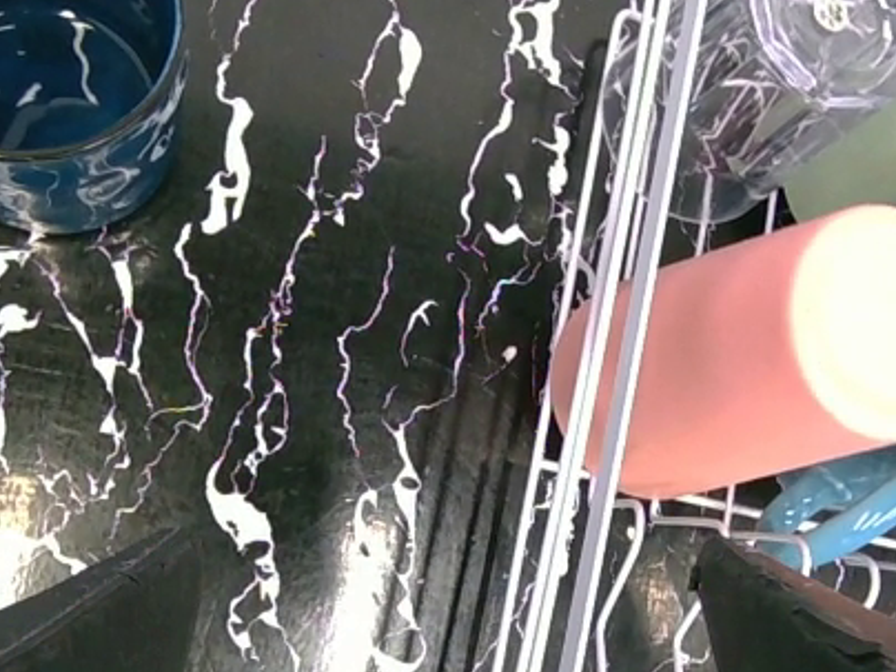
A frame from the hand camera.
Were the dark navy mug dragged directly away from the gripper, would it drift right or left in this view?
left
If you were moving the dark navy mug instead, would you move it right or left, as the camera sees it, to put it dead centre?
right
